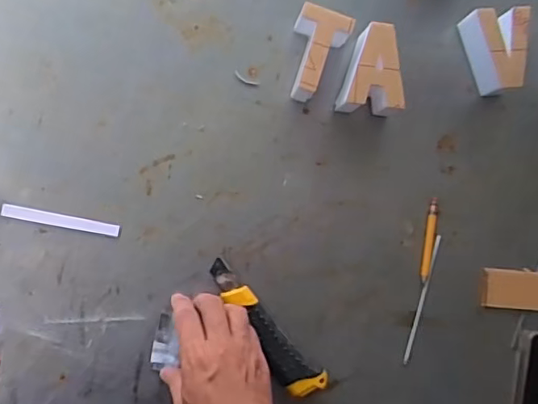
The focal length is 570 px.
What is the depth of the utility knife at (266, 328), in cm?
55.3
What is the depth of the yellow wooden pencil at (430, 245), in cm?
59.4
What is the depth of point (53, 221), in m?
0.537
